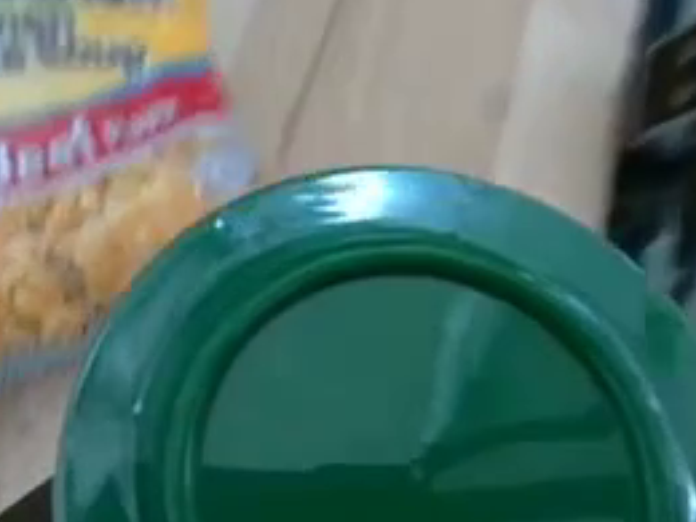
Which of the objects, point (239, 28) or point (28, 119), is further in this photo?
point (239, 28)

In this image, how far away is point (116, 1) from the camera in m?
0.212

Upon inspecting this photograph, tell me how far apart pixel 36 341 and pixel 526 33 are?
212 millimetres

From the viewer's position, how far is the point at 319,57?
27.8 centimetres

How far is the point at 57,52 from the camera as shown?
19.4 cm

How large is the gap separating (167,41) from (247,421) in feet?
0.572

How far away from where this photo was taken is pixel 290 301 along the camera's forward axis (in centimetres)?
6.2

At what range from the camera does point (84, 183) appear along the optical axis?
182mm

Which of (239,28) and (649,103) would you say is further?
(649,103)

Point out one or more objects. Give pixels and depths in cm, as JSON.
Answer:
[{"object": "green-lidded jar", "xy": [410, 464], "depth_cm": 6.0}]

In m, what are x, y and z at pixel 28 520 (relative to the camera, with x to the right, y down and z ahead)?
(-0.029, 0.024, 0.075)

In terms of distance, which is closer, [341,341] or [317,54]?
[341,341]

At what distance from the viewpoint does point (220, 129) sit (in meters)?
0.214

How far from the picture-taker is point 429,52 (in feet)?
0.975

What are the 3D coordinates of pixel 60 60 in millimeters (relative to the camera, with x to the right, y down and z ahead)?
(-66, -46, 193)

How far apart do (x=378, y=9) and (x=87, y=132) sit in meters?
0.136

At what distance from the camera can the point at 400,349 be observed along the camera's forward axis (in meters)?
0.062
